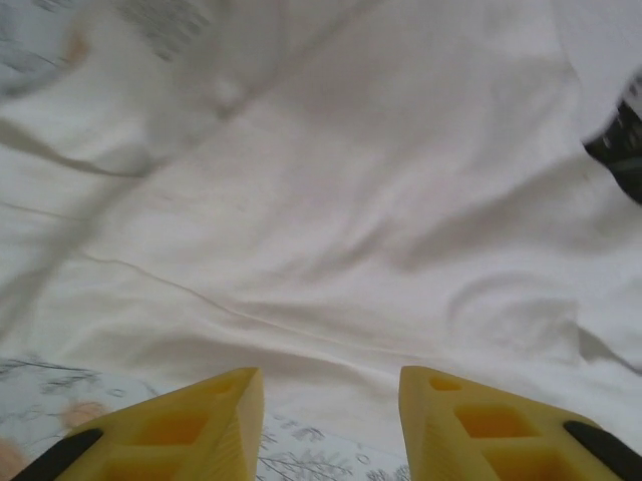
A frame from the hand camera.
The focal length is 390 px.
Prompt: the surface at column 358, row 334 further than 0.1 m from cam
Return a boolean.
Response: True

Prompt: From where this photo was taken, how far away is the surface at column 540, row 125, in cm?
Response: Roughly 17.6 cm from the viewpoint.

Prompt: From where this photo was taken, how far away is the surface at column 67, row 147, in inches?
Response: Roughly 6.2 in from the viewpoint.

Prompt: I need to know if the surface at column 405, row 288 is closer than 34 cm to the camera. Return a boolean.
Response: True

